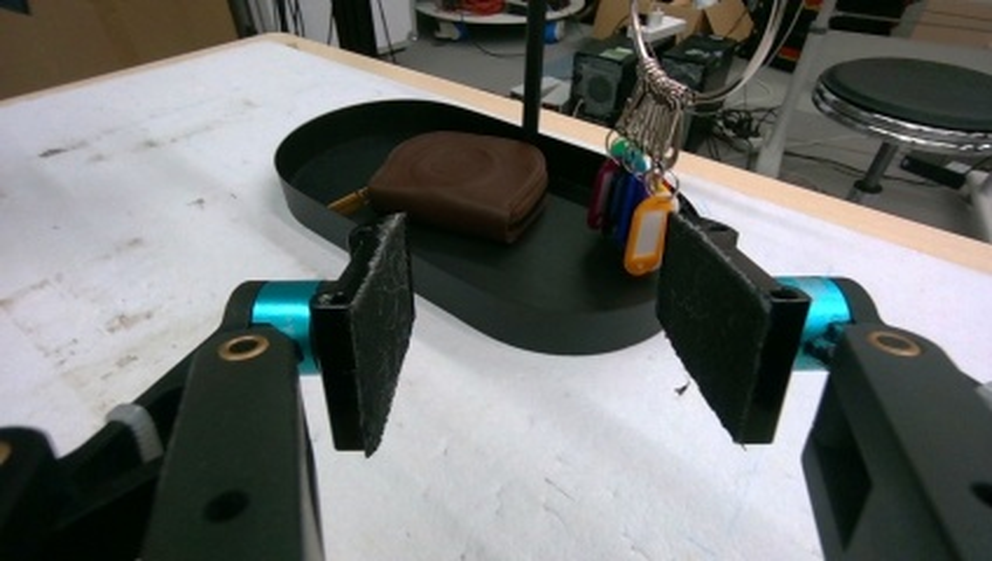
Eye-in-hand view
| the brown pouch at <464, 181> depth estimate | 32cm |
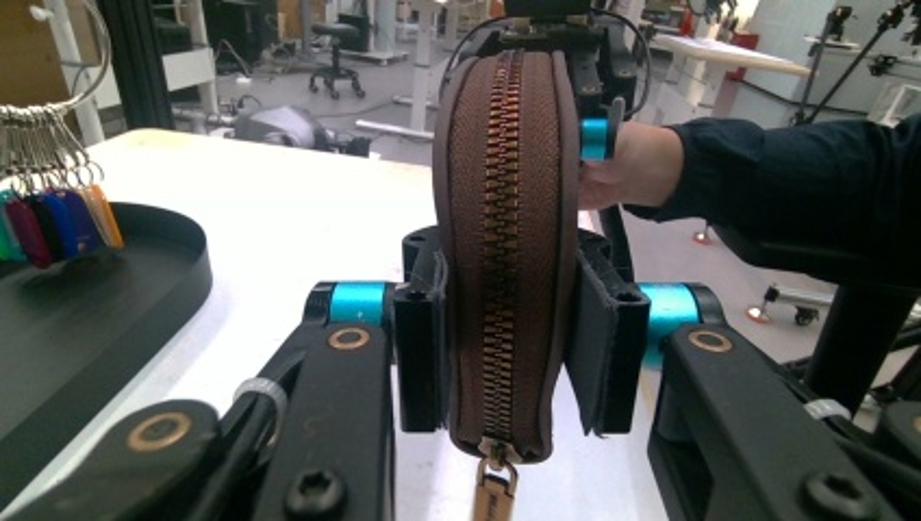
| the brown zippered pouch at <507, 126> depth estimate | 8cm |
